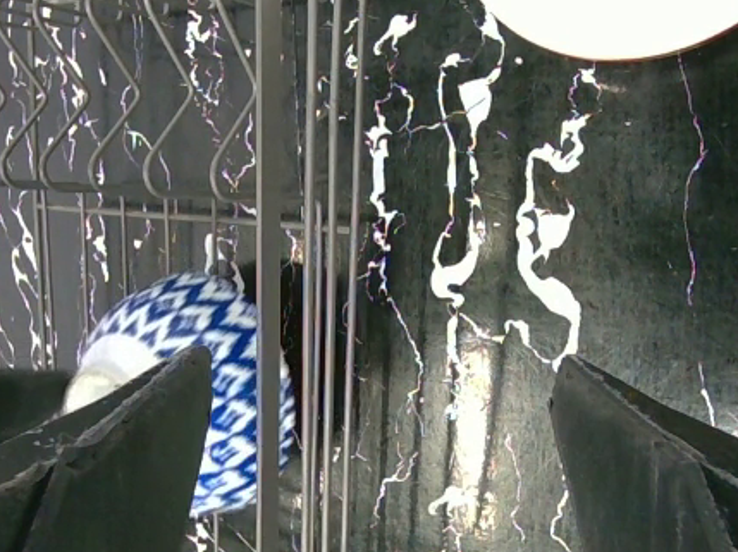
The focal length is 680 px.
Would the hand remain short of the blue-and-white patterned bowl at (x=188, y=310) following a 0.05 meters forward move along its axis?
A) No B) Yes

B)

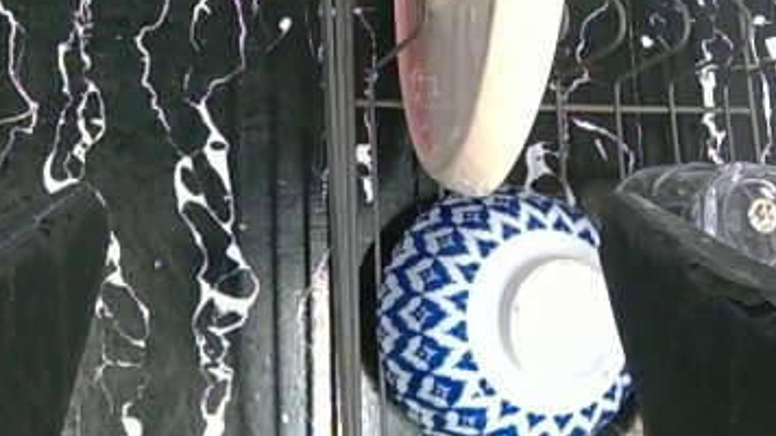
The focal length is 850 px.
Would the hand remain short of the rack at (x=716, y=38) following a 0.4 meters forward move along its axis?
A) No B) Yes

A)

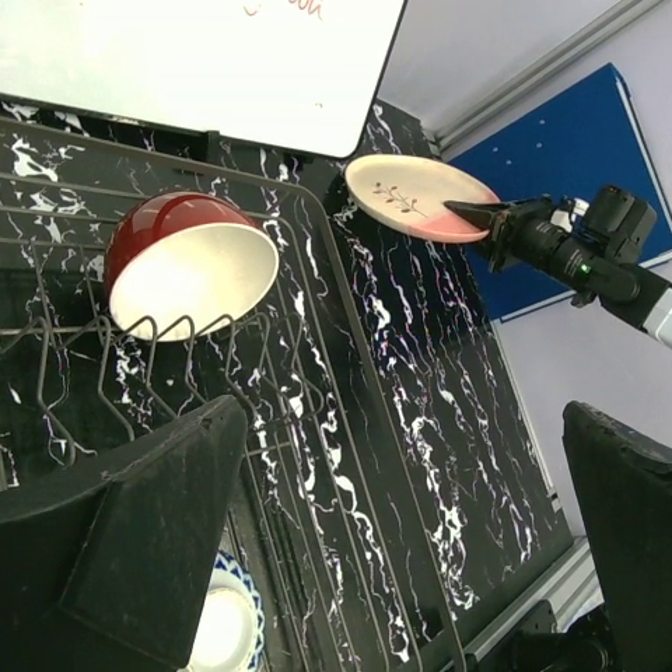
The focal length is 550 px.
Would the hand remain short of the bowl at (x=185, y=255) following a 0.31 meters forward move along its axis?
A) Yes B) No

B)

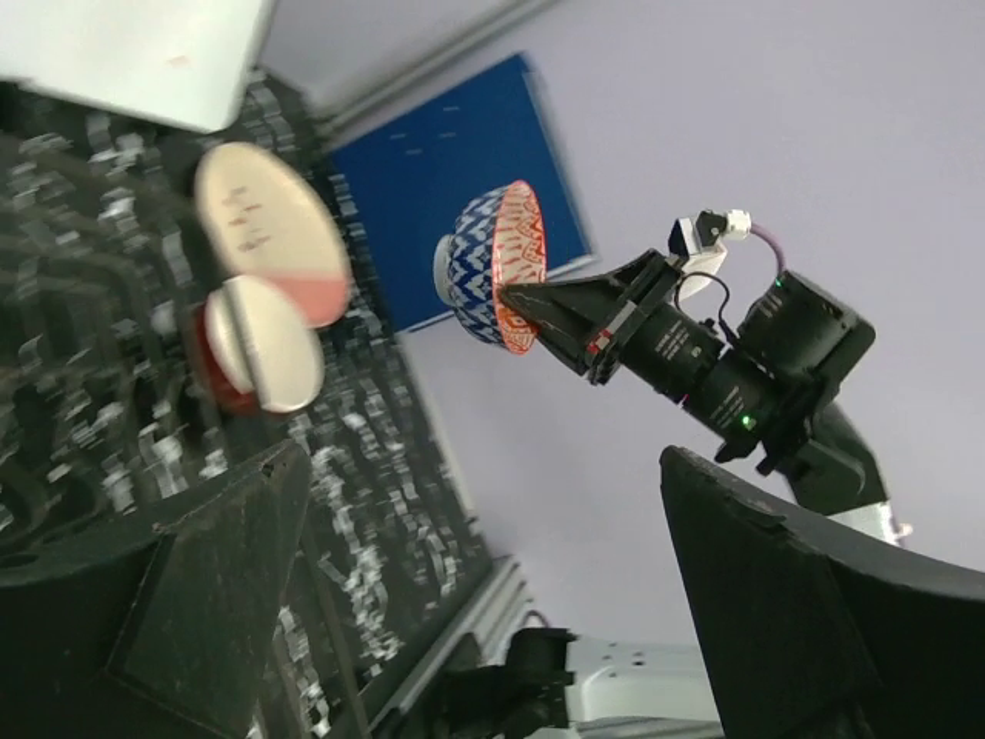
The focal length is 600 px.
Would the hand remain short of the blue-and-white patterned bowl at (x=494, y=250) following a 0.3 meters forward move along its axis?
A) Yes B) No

B)

